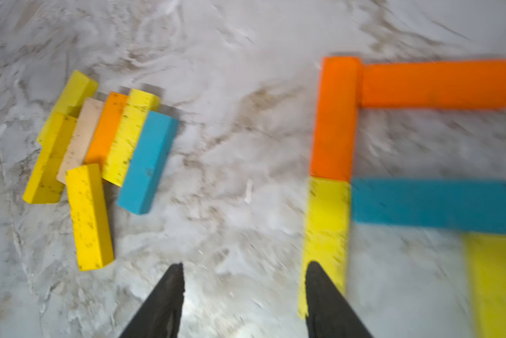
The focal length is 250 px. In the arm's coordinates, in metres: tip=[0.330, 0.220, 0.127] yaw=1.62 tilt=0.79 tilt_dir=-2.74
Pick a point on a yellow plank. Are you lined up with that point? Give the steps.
Yellow plank: at (326, 229)
Where the gripper would land if lowered straight down: (294, 242)
Error right in the image ≈ 0.026 m
Error up in the image ≈ 0.010 m
Image right, in the arm's axes = (cos(yaw), sin(yaw)) = (cos(1.62), sin(1.62)) = (-0.049, 0.999)
Image up, in the arm's axes = (-sin(yaw), cos(yaw)) = (-0.999, -0.049)
Move = error right × image right + error up × image up = 0.026 × (-0.049, 0.999) + 0.010 × (-0.999, -0.049) = (-0.011, 0.025) m
Target = tip + move = (0.330, 0.220) + (-0.011, 0.025) = (0.319, 0.245) m
Length of the move = √((-0.011)² + 0.025²) = 0.027 m
Lined up (within 0.02 m)? 0.027 ≥ 0.02, so no
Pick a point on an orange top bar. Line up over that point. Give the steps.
Orange top bar: at (436, 83)
Where the gripper would land if lowered straight down: (294, 242)
Error right in the image ≈ 0.105 m
Error up in the image ≈ 0.101 m
Image right, in the arm's axes = (cos(yaw), sin(yaw)) = (cos(1.62), sin(1.62)) = (-0.049, 0.999)
Image up, in the arm's axes = (-sin(yaw), cos(yaw)) = (-0.999, -0.049)
Move = error right × image right + error up × image up = 0.105 × (-0.049, 0.999) + 0.101 × (-0.999, -0.049) = (-0.106, 0.100) m
Target = tip + move = (0.330, 0.220) + (-0.106, 0.100) = (0.224, 0.320) m
Length of the move = √((-0.106)² + 0.100²) = 0.146 m
Lined up before the move (within 0.02 m)? 0.146 ≥ 0.02, so no
